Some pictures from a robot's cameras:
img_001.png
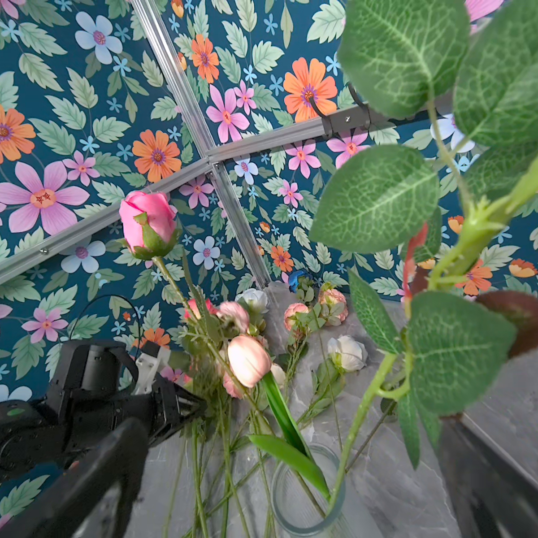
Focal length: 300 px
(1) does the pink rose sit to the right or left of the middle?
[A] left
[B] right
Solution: A
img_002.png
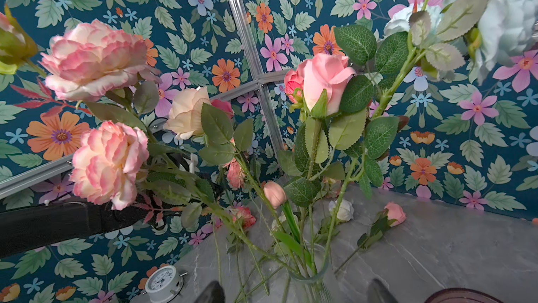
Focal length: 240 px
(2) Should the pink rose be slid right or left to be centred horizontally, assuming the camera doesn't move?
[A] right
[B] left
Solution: A
